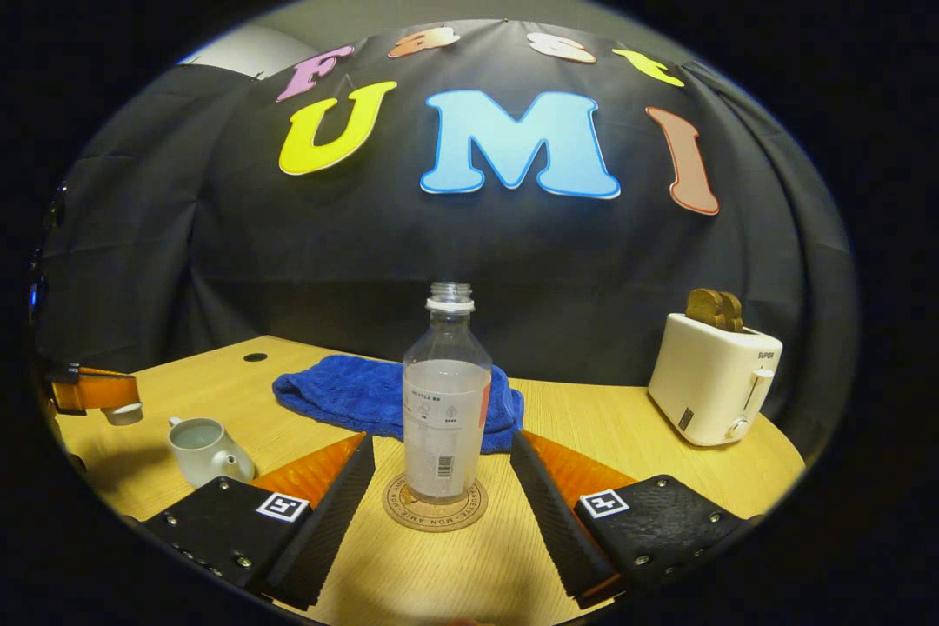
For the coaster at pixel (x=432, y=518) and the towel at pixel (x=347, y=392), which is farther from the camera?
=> The towel.
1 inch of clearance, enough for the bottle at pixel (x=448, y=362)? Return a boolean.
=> False
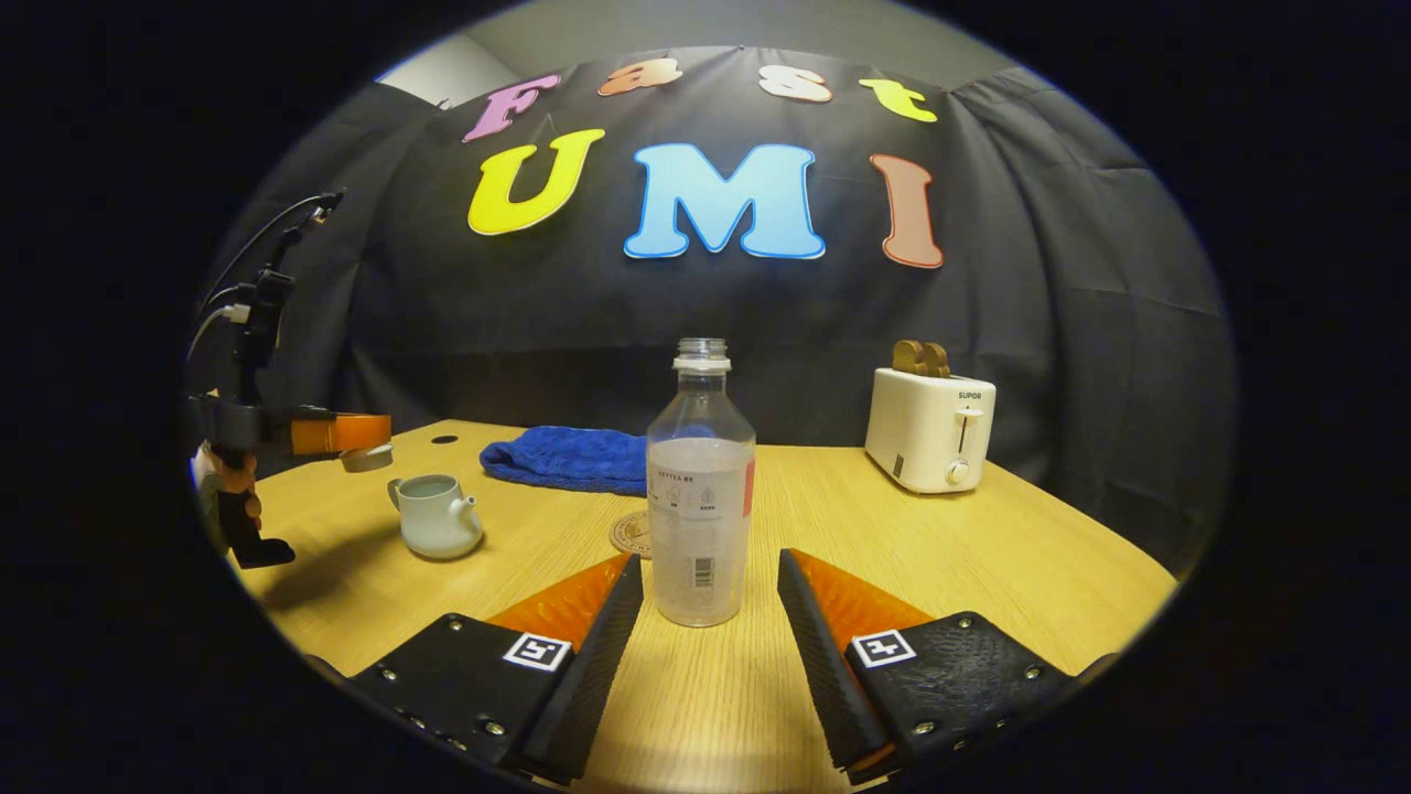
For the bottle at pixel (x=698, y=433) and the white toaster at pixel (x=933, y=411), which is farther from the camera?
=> The white toaster.
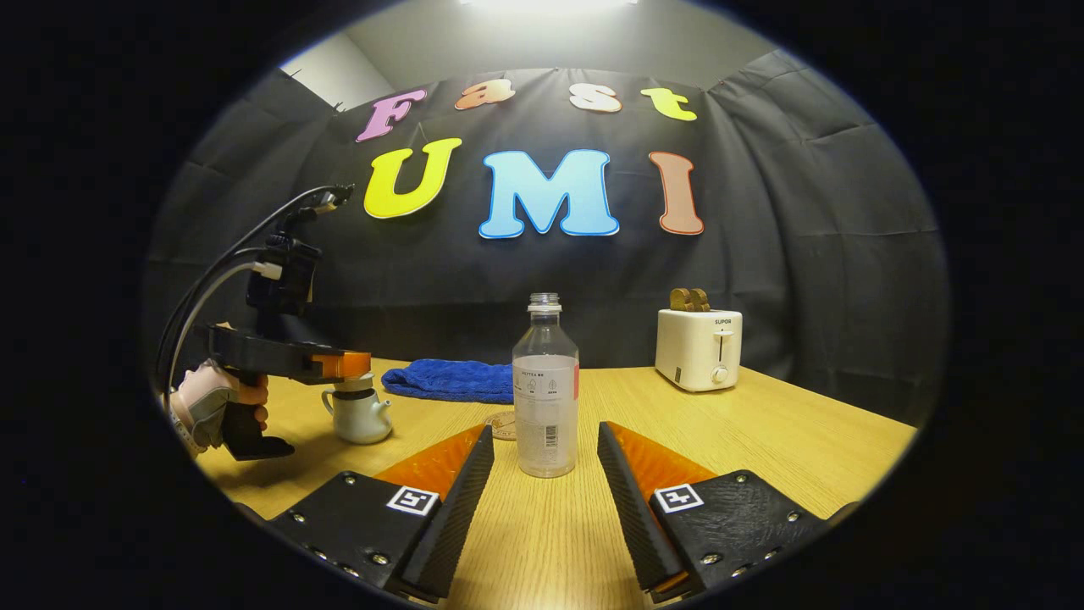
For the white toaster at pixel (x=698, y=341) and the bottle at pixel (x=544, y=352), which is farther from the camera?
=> The white toaster.
